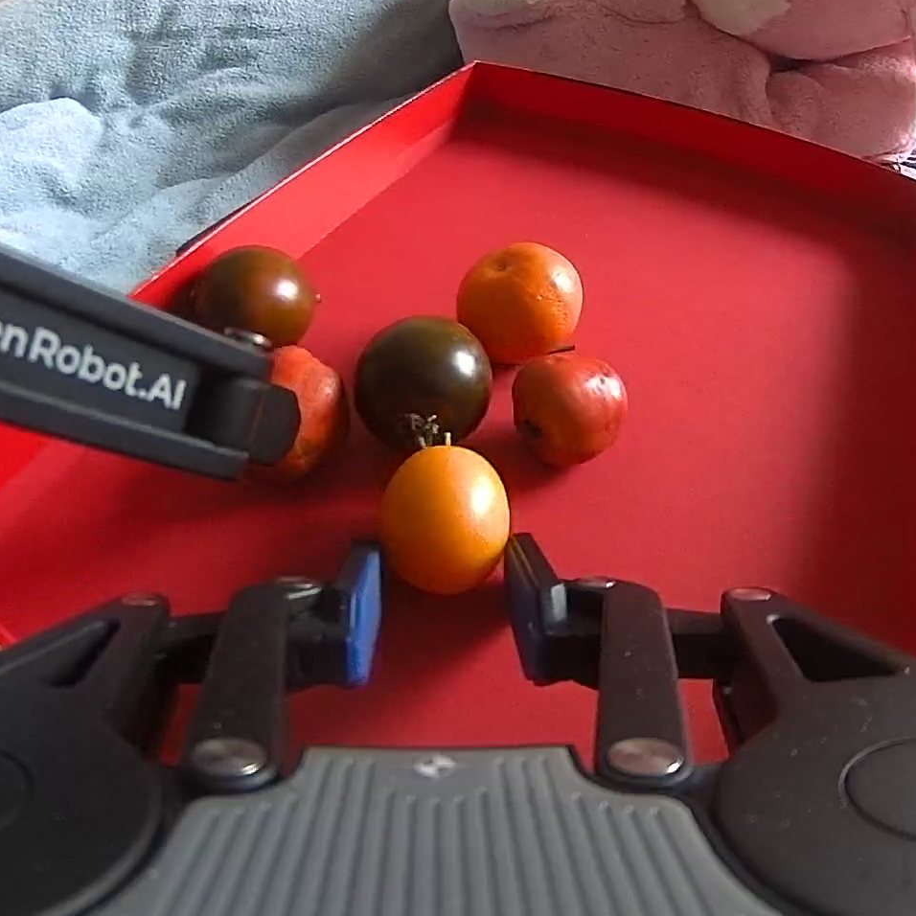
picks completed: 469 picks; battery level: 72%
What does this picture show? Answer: It shows a gripper with its fingertips on either side of a yellow-orange fruit, with other round fruits nearby in a red tray.
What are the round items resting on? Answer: They are resting on a shallow red tray with raised edges.
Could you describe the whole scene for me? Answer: A black and grey gripper reaches into a red tray holding several round, fruit-like items in orange, red and dark brown. A yellow-orange one sits between the gripper's fingertips, and a black arm with white lettering comes in from the left. Soft blue-grey and pink fabrics lie behind the tray.
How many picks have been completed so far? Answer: So far, 469 picks have been completed.
Determine the physical width of the red fruit located at (566, 407). (in cm) No need to be exact. Use a full sentence. Answer: To fit around the red fruit located at (566, 407), the fingers should spread 3 cm.
